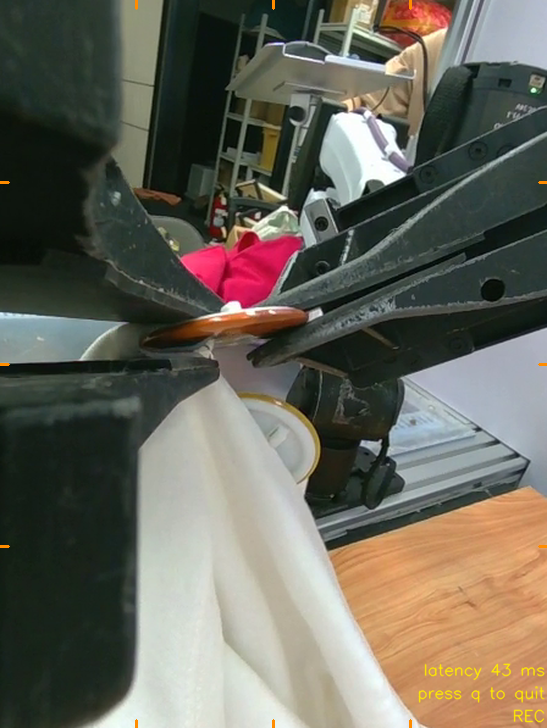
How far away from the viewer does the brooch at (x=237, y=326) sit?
0.126 m from the camera.
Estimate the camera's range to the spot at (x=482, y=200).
I'd say 0.163 m.
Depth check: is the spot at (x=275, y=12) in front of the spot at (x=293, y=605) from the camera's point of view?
no
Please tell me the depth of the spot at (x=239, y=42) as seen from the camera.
Its depth is about 4.363 m.
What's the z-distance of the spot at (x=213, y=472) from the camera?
0.170 m.
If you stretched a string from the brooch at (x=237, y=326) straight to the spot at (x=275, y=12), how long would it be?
Estimated: 5.131 m.
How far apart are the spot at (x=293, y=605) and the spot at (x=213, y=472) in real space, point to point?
Approximately 0.057 m.
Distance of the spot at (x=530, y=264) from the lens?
It's 0.164 m away.
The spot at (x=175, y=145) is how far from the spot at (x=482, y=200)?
My estimate is 4.809 m.
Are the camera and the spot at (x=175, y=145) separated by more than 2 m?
yes
